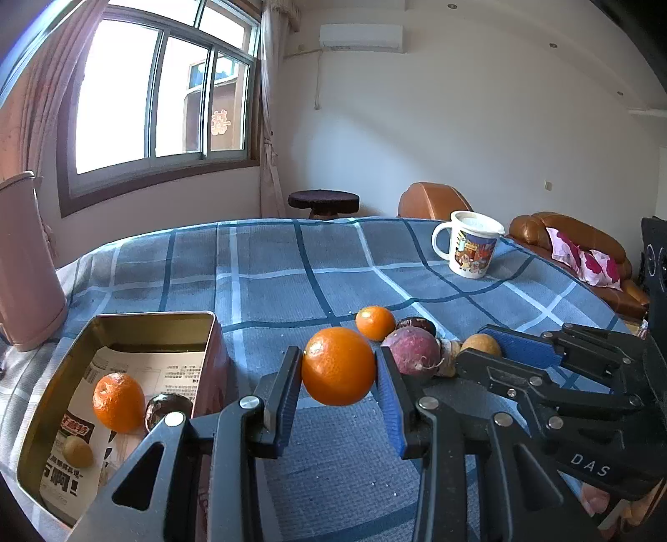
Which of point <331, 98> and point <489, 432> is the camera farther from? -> Looks like point <331, 98>.
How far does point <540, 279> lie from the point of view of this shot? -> It's roughly 33.9 cm from the lens.
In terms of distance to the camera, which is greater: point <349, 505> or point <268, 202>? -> Point <268, 202> sits farther back.
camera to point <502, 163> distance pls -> It's 194.7 cm away.
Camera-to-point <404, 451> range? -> 6.4 cm from the camera.
